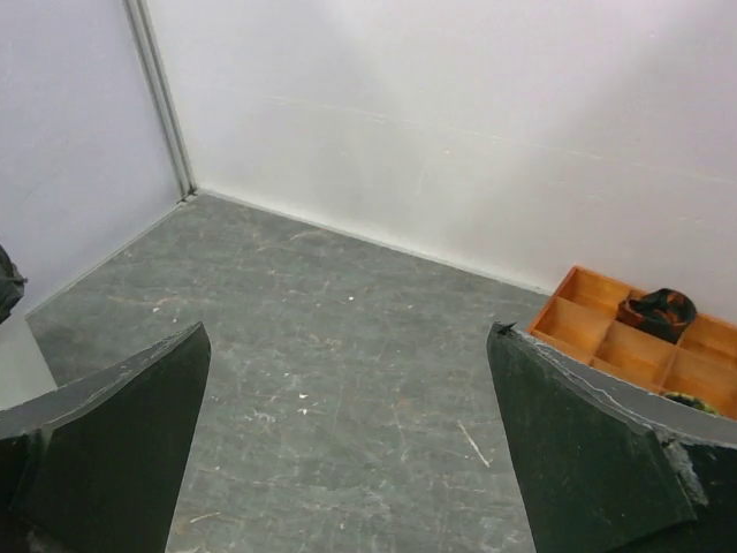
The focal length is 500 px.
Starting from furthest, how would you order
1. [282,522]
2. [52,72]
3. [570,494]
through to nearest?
[52,72] > [282,522] > [570,494]

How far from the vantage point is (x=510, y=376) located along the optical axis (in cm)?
13.1

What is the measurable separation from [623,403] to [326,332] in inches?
27.20

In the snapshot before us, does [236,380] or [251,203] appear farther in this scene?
[251,203]

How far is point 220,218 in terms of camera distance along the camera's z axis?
1009 mm

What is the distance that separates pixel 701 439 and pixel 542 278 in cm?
80.7

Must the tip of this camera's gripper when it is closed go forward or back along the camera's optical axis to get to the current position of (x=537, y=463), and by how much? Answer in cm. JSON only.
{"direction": "back", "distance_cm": 3.6}

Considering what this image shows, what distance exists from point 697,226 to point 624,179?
11.4 cm

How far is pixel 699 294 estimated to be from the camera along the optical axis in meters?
0.734

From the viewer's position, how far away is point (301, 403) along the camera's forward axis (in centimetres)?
66.6

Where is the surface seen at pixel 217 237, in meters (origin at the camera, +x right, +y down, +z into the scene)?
(-0.295, -0.075, 0.958)

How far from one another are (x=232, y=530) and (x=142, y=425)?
20.39 inches

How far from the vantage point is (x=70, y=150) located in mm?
874

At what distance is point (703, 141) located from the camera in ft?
2.035

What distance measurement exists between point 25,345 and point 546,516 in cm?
76.7

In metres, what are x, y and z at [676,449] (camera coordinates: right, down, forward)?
(0.040, 0.022, 0.065)

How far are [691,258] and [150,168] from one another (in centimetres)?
99.9

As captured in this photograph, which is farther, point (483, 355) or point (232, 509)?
point (483, 355)

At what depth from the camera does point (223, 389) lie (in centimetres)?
68.6

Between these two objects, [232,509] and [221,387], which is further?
[221,387]

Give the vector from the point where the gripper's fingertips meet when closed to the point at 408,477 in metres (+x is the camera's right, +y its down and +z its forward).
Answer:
(0.053, 0.220, 0.437)

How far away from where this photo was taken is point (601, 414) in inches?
3.31

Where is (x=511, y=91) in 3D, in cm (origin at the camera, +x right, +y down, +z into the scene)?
(19.7, -25.5, 69.2)

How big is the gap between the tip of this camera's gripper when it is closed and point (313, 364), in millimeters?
585

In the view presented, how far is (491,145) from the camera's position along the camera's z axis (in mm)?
751

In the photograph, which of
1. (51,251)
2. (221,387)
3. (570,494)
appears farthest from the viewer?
(51,251)

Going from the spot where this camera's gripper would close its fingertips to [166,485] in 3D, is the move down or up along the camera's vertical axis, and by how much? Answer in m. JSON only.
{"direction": "down", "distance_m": 0.032}
